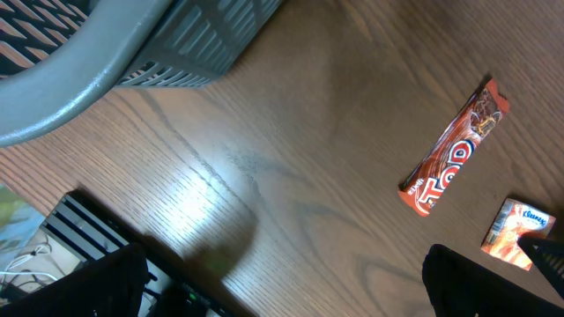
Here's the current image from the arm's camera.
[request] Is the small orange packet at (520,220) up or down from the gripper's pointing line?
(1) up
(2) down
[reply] (2)
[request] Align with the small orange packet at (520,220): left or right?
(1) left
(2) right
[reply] (2)
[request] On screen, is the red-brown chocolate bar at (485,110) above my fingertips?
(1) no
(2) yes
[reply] (2)
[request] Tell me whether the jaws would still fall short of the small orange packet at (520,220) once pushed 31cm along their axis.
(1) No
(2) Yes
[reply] (1)
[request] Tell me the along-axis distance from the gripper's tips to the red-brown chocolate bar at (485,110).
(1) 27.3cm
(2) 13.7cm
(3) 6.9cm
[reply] (1)
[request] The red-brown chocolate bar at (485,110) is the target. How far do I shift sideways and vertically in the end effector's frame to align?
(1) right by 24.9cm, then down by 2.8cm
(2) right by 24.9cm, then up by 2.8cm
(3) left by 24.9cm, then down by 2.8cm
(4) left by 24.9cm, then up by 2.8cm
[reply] (1)
